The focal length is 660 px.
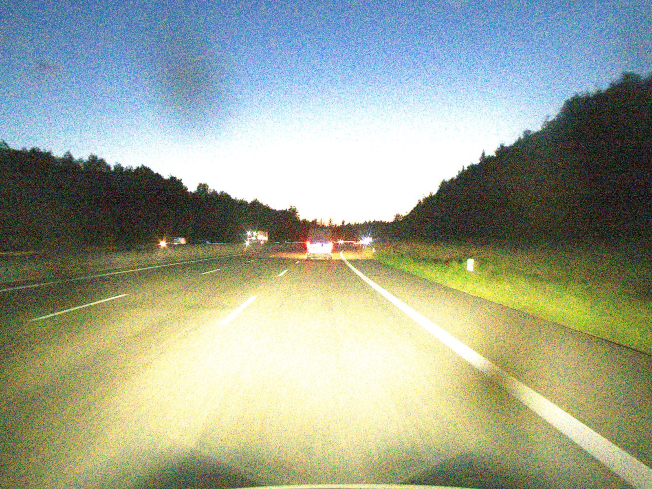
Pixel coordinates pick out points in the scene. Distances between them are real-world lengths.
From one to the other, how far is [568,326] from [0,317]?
10.9 metres

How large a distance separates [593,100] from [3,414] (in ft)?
266

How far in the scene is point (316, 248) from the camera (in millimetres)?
50902

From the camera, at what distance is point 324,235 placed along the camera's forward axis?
51.1 metres

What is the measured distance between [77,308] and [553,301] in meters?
10.6

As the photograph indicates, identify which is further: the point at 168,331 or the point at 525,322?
the point at 525,322

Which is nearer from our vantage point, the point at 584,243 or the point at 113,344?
the point at 113,344

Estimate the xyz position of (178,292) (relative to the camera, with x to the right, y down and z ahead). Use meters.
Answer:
(-4.30, 1.35, 19.24)

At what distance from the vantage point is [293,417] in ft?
19.3

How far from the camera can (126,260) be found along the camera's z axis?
35307 mm

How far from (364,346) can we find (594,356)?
10.7 feet

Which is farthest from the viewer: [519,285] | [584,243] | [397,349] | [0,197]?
[0,197]

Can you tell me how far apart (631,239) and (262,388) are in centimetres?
1702

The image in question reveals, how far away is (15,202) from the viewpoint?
7061 cm

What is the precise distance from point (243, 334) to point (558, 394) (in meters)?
5.54

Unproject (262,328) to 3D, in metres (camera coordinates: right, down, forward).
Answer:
(-1.13, 1.43, 11.82)

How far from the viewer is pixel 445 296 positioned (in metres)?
19.4

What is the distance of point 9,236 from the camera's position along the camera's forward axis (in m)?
67.4

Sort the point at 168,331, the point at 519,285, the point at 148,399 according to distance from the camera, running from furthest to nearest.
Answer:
the point at 519,285 → the point at 168,331 → the point at 148,399

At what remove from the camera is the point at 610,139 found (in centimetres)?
4101

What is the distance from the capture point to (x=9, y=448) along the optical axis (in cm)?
487

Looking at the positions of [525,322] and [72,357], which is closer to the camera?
[72,357]

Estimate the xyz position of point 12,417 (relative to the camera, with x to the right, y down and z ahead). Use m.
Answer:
(-2.70, 1.42, 5.68)
